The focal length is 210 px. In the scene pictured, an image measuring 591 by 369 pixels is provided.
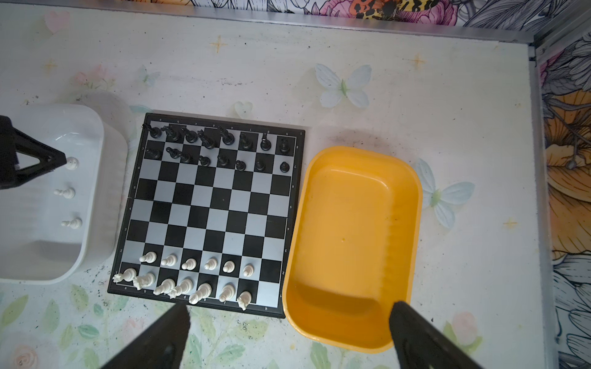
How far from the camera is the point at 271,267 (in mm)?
325

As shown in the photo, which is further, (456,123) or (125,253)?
(456,123)

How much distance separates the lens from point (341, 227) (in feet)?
1.125

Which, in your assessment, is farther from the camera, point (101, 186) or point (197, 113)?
point (197, 113)

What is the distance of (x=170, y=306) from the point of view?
13.23 inches

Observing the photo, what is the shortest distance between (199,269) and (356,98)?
1.262ft

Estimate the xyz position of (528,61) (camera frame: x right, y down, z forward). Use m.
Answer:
(0.439, -0.230, 0.383)

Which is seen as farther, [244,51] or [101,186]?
[244,51]

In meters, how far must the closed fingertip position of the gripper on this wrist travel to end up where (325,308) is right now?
0.265

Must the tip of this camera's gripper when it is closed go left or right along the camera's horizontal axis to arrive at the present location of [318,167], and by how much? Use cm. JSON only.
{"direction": "right", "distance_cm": 4.7}

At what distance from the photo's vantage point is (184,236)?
0.333 meters

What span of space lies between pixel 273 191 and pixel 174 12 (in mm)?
405

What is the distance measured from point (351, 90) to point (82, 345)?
605mm

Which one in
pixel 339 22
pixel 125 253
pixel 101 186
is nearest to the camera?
pixel 101 186

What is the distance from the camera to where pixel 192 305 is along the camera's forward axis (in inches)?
12.62

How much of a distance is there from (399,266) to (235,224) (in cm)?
25.5

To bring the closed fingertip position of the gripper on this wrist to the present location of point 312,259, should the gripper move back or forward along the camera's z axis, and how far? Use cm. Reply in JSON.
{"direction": "forward", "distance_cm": 24.2}

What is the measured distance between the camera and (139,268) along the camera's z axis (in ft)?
1.076

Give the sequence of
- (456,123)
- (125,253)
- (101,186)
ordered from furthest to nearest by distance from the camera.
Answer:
(456,123) → (125,253) → (101,186)

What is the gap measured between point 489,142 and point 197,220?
1.694 feet

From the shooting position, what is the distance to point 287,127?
37.4cm

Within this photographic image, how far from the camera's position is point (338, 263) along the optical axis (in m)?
0.335

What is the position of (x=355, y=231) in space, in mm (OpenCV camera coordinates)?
(108, 58, 342)

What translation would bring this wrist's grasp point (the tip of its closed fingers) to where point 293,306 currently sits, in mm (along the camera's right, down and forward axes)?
(7, 98, 200)

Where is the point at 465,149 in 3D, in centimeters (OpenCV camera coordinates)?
(30.7, -7.4, 36.2)

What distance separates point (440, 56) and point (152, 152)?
1.772ft

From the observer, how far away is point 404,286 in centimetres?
27.9
